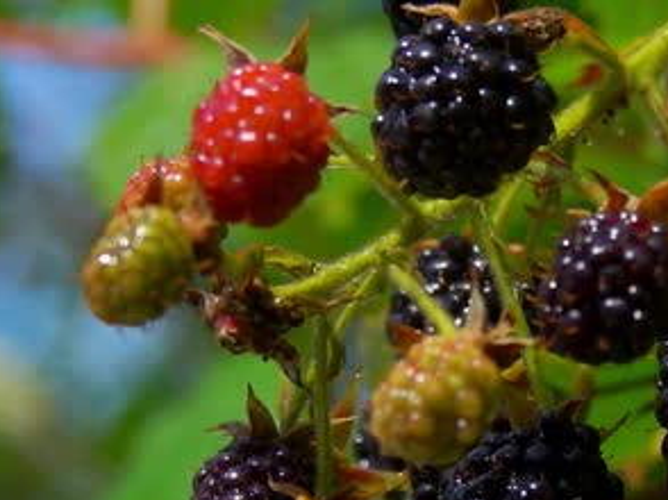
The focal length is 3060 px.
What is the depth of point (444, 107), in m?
0.303
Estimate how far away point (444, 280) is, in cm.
33.7
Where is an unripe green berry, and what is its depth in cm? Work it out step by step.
Pixel: (437, 401)
Endpoints: (387, 453), (485, 351)
Apparent size = √((485 - 387)² + (453 - 351)²) = 141 px
Real size ≈ 1.3 cm
Depth = focal length × real size / apparent size = 3060 × 1.3 / 141 = 28.2 cm
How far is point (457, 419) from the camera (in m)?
0.287
